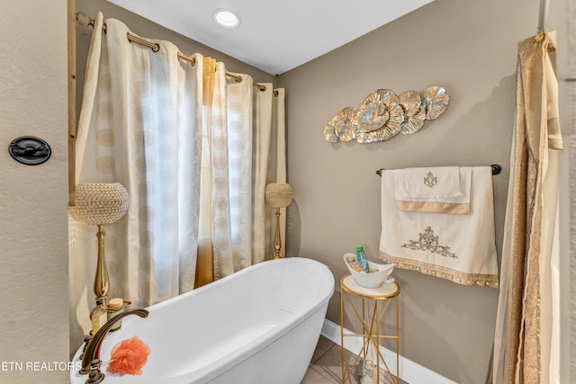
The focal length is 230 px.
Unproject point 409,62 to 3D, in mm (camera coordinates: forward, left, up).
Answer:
(1466, -792, 842)

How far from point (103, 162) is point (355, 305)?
1972mm

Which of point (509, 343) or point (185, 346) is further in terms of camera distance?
point (185, 346)

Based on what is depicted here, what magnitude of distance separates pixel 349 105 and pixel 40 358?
191cm

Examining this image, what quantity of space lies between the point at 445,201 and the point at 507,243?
12.5 inches

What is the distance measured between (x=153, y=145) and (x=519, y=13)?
83.0 inches

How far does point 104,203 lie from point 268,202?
4.00 feet

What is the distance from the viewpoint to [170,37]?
1.62 meters

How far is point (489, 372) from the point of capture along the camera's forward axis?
121cm

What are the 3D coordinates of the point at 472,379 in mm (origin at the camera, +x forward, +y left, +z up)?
(1258, -1031, -1044)

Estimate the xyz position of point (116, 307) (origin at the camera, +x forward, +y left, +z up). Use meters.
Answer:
(1.13, 0.86, -0.58)

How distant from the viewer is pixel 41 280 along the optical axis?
41 cm

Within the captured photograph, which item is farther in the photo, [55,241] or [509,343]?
[509,343]

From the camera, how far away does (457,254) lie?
1226 mm

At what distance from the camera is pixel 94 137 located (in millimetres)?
1273

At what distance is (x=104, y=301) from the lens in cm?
115

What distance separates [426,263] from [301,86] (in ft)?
5.67

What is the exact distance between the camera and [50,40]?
0.42 m

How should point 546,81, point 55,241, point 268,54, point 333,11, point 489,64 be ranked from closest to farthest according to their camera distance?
point 55,241
point 546,81
point 489,64
point 333,11
point 268,54

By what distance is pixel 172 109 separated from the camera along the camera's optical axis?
1490mm

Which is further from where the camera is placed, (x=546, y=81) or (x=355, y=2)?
(x=355, y=2)

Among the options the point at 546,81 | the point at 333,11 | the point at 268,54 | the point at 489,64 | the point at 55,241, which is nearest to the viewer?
the point at 55,241

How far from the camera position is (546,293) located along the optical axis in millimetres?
808
